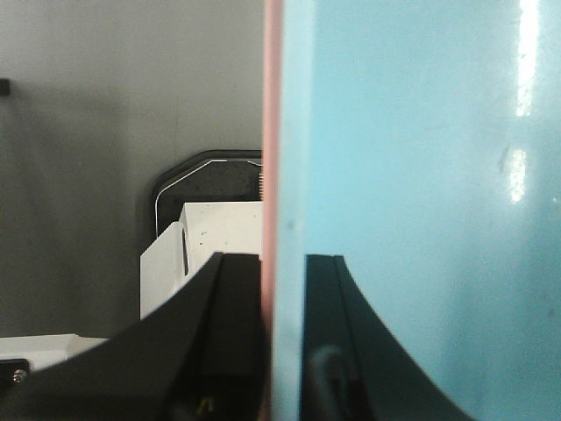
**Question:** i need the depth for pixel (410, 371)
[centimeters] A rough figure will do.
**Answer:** 7

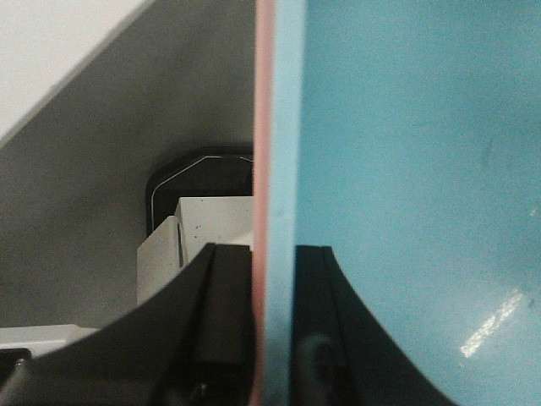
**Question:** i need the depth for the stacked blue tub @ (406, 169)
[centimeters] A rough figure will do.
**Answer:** 18

